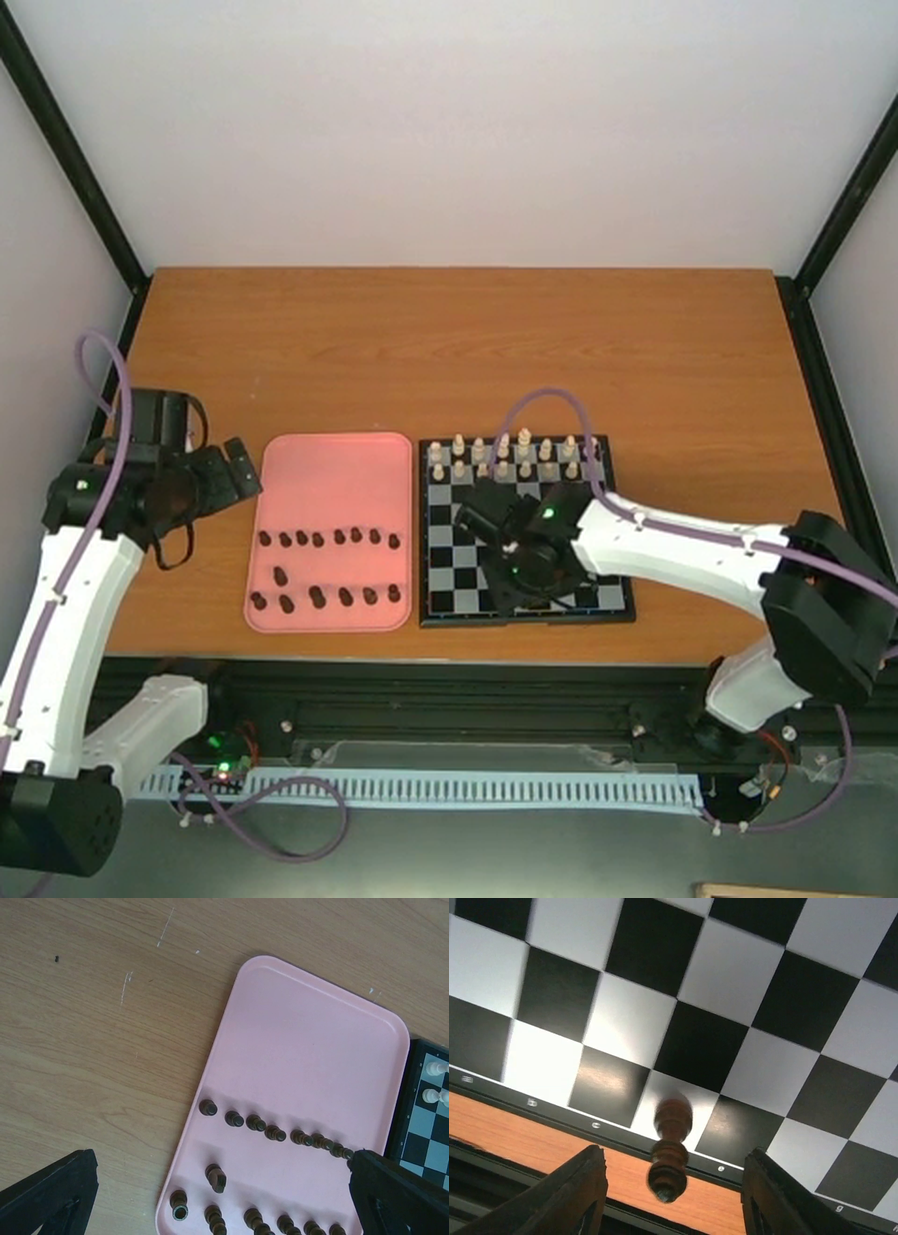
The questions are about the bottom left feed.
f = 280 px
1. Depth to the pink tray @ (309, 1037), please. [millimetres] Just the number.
305
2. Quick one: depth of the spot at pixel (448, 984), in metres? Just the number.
0.356
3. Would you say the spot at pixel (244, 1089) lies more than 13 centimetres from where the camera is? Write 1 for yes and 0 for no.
1
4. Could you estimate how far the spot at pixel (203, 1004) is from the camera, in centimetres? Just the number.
28.4
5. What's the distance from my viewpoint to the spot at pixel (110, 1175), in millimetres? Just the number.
254
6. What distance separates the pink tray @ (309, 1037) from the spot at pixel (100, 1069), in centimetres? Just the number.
22.0
